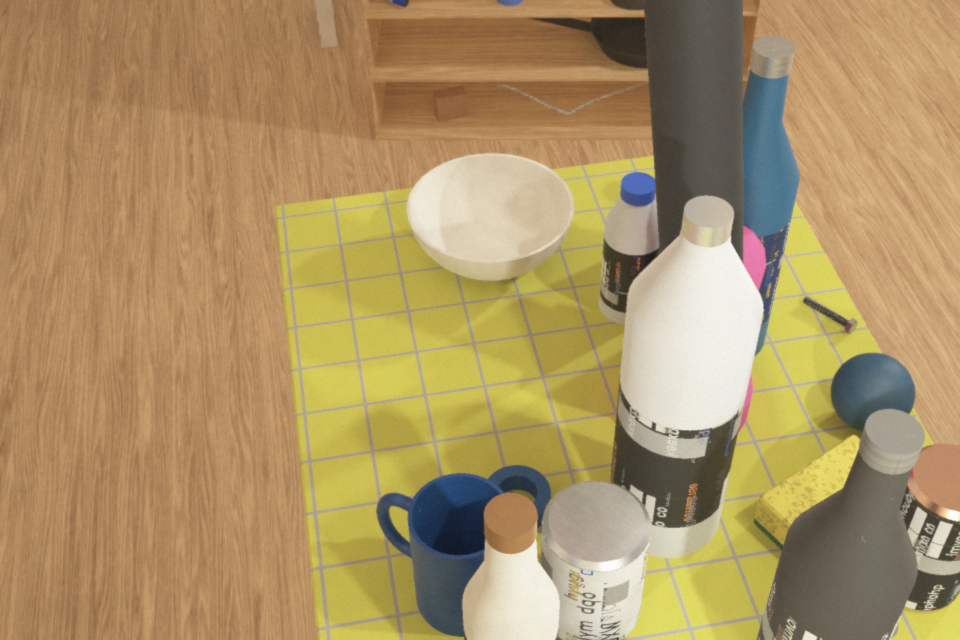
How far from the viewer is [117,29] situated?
3051 millimetres

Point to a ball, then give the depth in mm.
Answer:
(870, 388), 962 mm

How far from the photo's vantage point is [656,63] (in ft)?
2.556

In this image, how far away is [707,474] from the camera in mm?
856

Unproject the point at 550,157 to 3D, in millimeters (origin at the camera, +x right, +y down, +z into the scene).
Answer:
(155, -358, 2653)

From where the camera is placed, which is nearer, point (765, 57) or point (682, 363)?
point (682, 363)

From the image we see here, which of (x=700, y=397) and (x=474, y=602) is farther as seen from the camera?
(x=700, y=397)

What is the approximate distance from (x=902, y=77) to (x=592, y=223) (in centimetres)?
192.2

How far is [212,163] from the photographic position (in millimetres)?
2662

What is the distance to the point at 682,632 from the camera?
88.0 cm

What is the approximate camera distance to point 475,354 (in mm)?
1077

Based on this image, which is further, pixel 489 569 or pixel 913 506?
pixel 913 506

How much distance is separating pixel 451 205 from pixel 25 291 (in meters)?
1.486

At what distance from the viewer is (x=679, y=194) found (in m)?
0.839

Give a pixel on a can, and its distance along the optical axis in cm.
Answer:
(934, 526), 81.6 cm

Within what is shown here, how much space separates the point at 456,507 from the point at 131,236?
1789 millimetres

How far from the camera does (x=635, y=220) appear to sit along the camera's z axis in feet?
3.346

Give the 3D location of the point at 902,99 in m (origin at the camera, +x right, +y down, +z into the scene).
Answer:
(0.973, -0.508, 2.777)

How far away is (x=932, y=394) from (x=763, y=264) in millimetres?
1360
